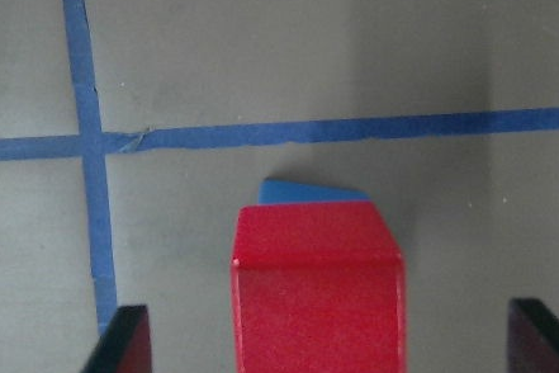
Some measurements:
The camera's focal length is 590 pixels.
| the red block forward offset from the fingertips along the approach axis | 0.9 centimeters |
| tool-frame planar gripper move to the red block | left: 0.2 centimeters / up: 1.0 centimeters |
